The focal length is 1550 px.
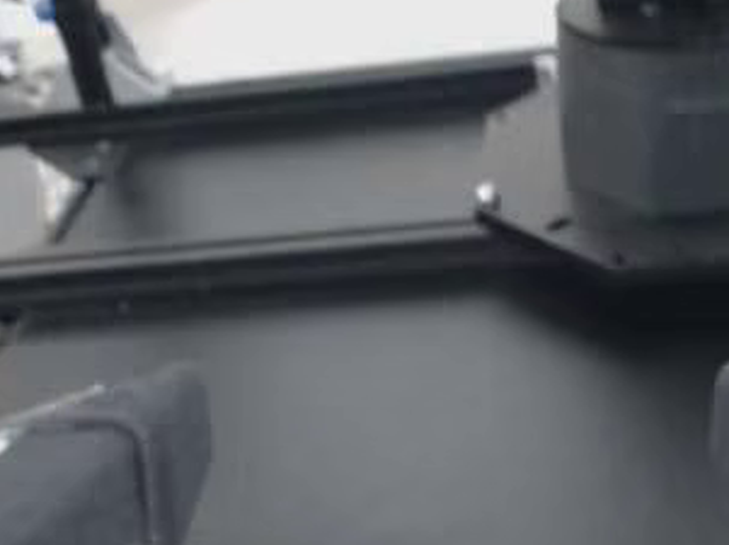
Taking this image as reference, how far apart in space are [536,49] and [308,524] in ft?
1.171

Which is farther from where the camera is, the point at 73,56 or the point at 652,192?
the point at 73,56

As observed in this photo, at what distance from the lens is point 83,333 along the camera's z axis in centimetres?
67.3

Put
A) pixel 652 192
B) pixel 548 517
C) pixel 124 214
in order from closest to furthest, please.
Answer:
1. pixel 548 517
2. pixel 652 192
3. pixel 124 214

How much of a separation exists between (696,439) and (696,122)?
0.126 metres

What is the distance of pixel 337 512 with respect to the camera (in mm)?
533

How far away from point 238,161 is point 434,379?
0.792 feet

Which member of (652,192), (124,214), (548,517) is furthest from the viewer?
(124,214)

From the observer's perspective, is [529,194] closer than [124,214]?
Yes

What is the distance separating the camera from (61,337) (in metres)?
0.672

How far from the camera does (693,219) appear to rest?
605mm

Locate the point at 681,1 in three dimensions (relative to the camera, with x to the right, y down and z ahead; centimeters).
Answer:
(12.0, -10.3, 59.1)

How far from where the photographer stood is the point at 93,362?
2.131 ft

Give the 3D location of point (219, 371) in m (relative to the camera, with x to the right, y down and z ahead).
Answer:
(-0.059, 0.040, 0.626)

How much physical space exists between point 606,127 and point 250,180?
0.742 feet

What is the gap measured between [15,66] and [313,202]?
2.266 meters

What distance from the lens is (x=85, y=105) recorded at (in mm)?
841

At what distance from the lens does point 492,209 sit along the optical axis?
2.105 feet

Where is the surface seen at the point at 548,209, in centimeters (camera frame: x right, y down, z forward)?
(7.5, -2.6, 63.2)

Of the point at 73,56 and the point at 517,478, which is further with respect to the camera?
the point at 73,56

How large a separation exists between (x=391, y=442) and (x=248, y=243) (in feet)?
0.502

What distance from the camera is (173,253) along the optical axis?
26.94 inches

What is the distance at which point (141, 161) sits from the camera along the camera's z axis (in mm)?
816
